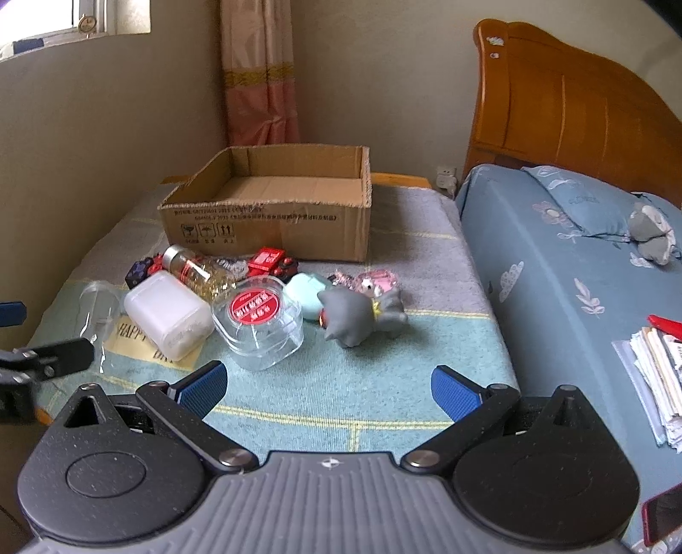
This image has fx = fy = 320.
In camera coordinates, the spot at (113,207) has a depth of 0.505 meters.
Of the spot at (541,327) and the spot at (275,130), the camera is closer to the spot at (541,327).
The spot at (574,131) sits 0.856 meters from the camera.
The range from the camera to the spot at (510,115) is 0.886 meters.
